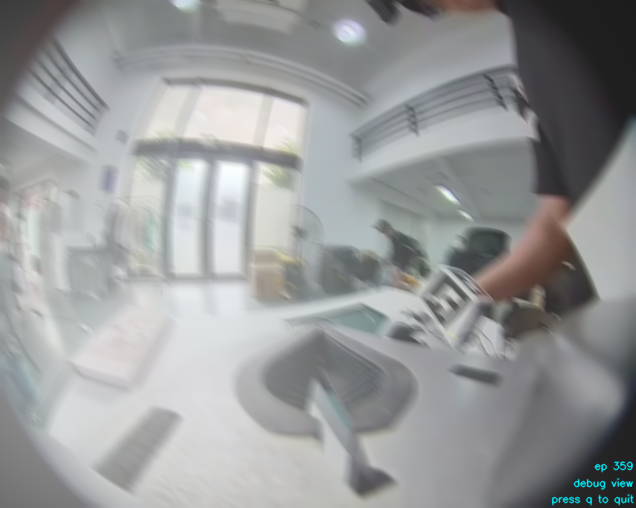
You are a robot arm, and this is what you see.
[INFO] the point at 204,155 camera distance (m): 2.13
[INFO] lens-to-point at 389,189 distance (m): 4.18
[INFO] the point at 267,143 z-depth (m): 2.69
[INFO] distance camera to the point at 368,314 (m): 0.38
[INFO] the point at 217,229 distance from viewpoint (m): 2.54
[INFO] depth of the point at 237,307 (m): 1.92
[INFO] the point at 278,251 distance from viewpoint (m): 3.09
